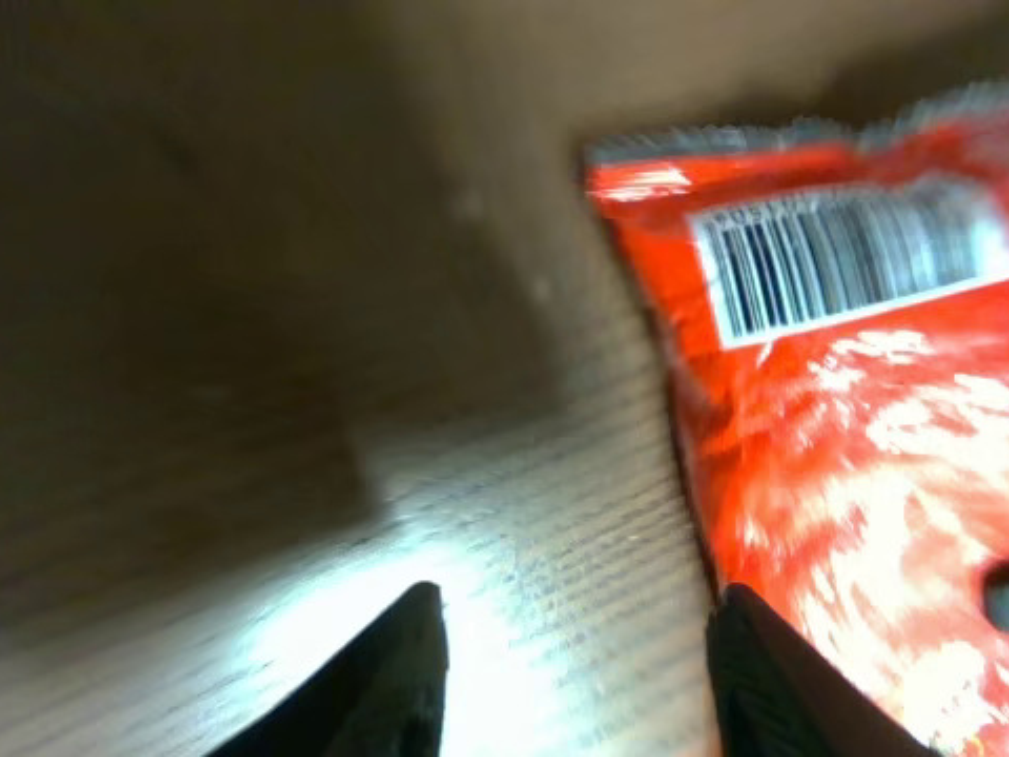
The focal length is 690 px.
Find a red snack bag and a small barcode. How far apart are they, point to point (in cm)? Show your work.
Red snack bag: at (942, 284), depth ≈ 9.9 cm
Small barcode: at (822, 255), depth ≈ 9.8 cm
Gap in the image plane ≈ 1.8 cm
Depth gap = 9.9 − 9.8 = 0.1 cm
Distance = √(gap in the image plane² + depth gap²) = √(1.8² + 0.1²) = 1.8 cm
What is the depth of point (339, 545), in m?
0.102
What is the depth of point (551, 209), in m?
0.105
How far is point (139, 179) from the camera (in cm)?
8.1
